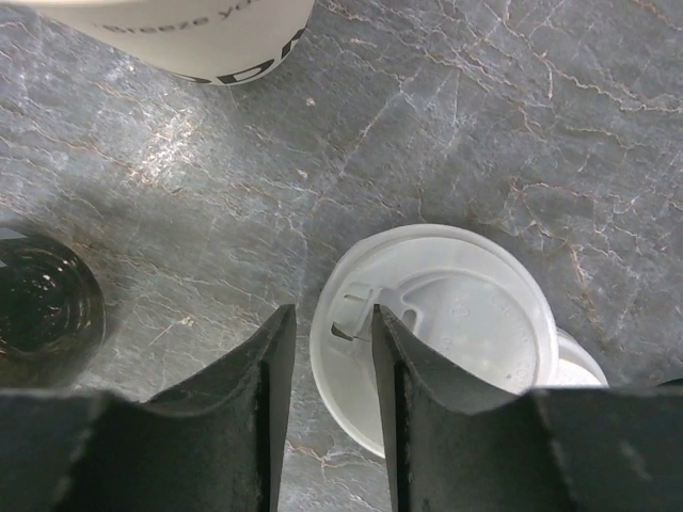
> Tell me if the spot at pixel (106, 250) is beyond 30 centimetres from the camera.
no
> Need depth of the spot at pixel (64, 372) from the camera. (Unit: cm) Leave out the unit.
15.6
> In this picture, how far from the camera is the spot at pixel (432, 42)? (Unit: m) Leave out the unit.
0.153
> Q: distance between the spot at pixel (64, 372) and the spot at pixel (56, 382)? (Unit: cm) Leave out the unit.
0.4
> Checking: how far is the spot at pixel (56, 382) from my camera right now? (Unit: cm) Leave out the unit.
15.4
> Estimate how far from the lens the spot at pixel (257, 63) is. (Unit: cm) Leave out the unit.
11.9
